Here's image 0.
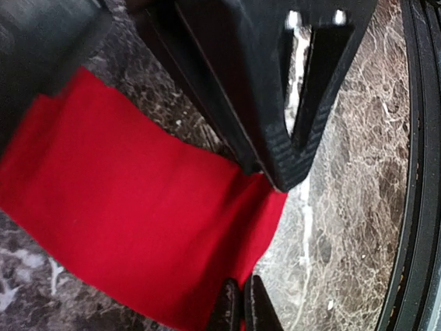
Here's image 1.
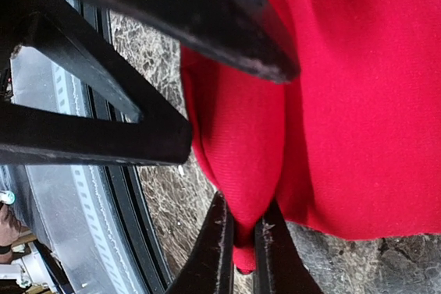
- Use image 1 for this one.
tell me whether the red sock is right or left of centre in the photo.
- Right
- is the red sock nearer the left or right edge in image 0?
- Left
